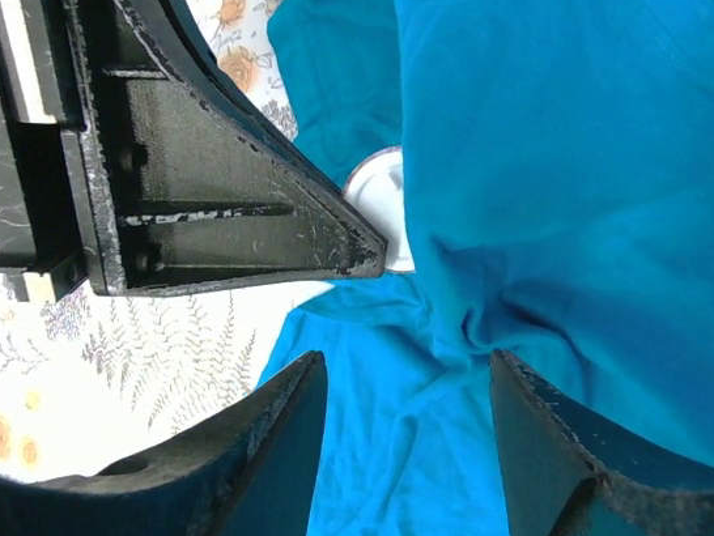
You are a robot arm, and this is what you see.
### gripper pushed 6.1 inches where it points... still short of the fabric located at x=679, y=134?
No

### can u tell if the fabric located at x=679, y=134 is left or right of gripper
Reply in plain English.
Compared with the jaws, the fabric located at x=679, y=134 is off to the right.

